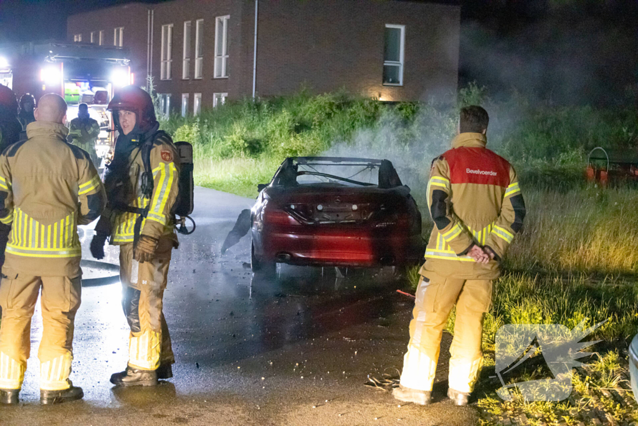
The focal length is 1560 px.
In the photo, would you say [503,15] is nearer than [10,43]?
No

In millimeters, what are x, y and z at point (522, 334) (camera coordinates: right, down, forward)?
(1561, 928, 12004)

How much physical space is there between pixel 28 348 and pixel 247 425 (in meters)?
1.47

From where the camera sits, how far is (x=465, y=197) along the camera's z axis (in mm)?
9138

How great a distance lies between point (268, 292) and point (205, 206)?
44.2 feet

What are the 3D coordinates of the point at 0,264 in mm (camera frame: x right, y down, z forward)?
(-2427, 390, 11935)

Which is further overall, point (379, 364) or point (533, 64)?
point (533, 64)

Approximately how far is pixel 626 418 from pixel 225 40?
54159mm

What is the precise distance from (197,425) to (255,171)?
30334 mm

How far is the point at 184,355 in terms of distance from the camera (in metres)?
11.2

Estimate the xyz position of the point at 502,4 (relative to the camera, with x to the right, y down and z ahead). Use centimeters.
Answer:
(863, -979, 7359)

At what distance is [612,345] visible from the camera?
1185cm

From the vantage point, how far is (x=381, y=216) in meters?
15.5

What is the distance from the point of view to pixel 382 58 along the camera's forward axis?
6480cm

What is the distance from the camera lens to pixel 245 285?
53.2ft

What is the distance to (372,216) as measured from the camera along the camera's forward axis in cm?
1549

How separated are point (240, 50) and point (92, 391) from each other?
167ft

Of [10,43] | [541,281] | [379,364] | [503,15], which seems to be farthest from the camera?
[503,15]

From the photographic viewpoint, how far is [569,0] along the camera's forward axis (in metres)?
75.9

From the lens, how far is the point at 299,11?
61.6m

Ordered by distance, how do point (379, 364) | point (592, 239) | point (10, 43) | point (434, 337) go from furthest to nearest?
point (10, 43)
point (592, 239)
point (379, 364)
point (434, 337)

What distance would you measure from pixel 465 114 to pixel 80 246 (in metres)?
2.41

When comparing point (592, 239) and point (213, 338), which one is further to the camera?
point (592, 239)
